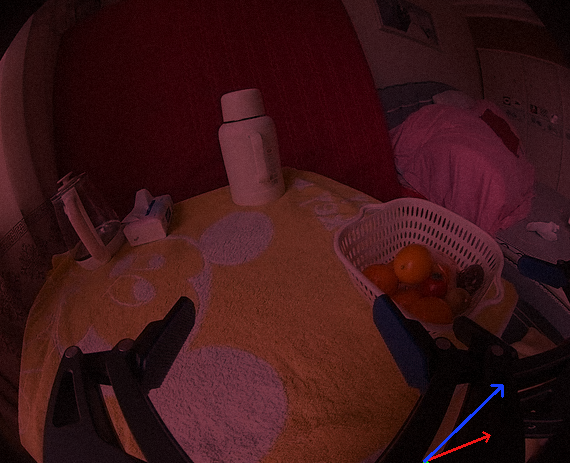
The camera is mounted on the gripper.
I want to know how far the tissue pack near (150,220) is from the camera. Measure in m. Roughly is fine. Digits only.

0.38

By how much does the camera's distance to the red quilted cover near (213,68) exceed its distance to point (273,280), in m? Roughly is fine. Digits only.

0.49

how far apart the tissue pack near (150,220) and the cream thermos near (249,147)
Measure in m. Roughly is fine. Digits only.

0.24

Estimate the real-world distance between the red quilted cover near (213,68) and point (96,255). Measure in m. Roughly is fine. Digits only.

0.91

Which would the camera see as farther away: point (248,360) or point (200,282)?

point (200,282)

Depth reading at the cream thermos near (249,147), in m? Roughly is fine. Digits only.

0.40

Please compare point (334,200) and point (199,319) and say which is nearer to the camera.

point (199,319)

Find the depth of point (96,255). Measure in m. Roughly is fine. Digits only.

0.31

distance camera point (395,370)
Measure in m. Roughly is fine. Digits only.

0.15

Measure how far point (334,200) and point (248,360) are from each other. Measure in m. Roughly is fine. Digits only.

0.34

